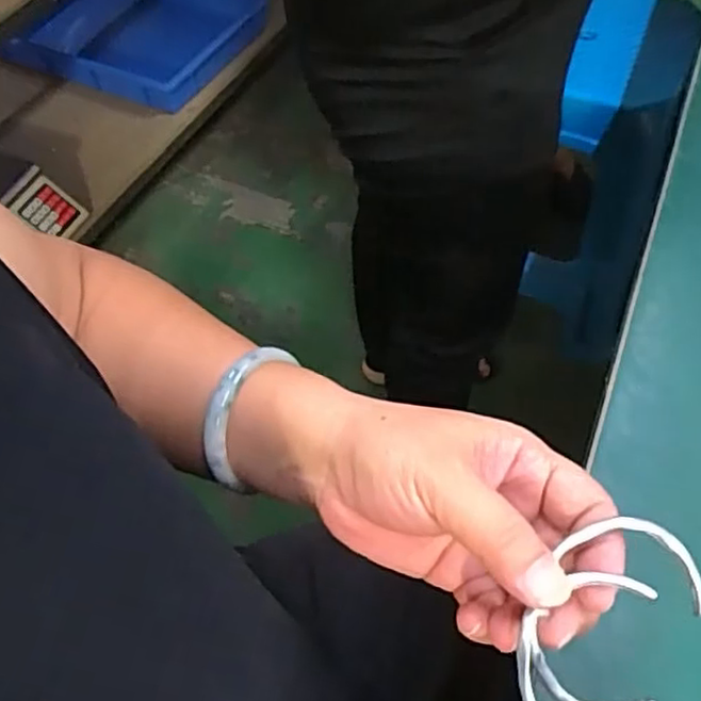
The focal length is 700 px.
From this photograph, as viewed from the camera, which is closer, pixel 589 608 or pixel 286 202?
pixel 589 608

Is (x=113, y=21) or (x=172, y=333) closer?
(x=172, y=333)

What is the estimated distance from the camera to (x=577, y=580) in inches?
9.46

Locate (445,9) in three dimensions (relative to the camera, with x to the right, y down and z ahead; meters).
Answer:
(0.067, -0.242, 0.493)

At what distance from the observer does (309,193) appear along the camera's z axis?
4.771 ft

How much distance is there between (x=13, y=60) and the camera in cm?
135.0

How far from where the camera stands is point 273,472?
0.300 meters

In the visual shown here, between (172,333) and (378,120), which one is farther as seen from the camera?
(378,120)

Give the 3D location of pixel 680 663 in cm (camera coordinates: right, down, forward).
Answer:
(14.3, 13.6, 31.5)

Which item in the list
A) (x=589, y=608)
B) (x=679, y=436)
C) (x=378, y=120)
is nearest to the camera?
(x=589, y=608)

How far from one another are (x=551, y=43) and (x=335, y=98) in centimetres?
17.9

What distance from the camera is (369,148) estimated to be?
608 millimetres

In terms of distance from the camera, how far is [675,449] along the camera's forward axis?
36.5 cm

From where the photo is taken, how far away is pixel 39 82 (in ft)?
4.424

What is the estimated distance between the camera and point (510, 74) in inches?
20.70

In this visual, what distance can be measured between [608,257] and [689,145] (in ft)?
1.888

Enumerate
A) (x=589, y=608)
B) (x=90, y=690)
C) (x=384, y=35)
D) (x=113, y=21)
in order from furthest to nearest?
(x=113, y=21)
(x=384, y=35)
(x=589, y=608)
(x=90, y=690)

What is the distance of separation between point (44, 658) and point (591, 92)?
36.75 inches

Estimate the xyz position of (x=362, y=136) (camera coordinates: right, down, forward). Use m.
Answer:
(0.010, -0.185, 0.603)

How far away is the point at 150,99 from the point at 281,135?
0.289 meters

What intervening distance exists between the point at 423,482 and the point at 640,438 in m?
0.174

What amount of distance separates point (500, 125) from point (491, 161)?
0.031 meters

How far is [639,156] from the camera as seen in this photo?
0.918m
